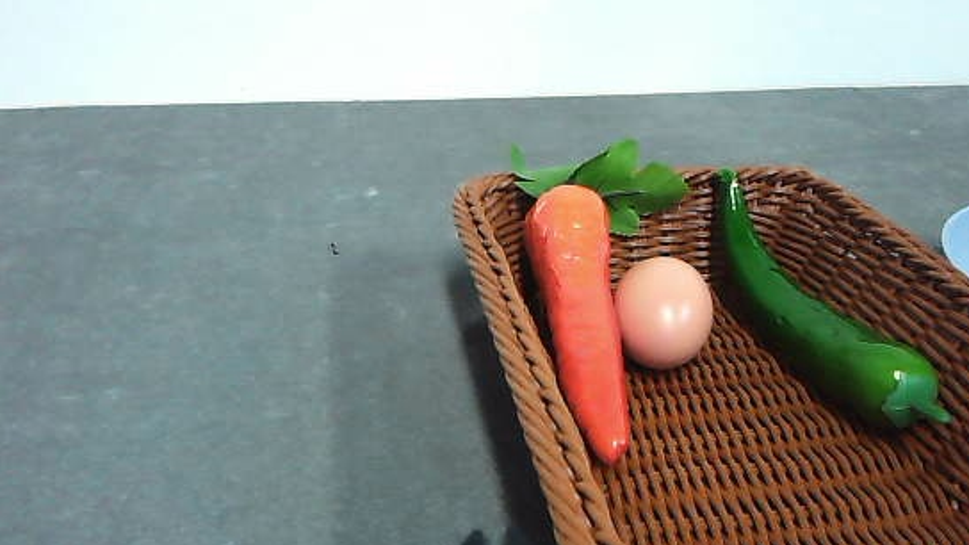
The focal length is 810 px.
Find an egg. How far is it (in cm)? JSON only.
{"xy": [661, 312], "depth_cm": 33.5}
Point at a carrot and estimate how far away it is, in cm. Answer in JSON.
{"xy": [581, 312], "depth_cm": 33.0}
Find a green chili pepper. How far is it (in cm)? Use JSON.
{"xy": [813, 330], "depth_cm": 34.2}
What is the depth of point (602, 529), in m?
0.204
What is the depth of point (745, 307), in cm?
38.5
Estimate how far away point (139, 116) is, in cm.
65.6
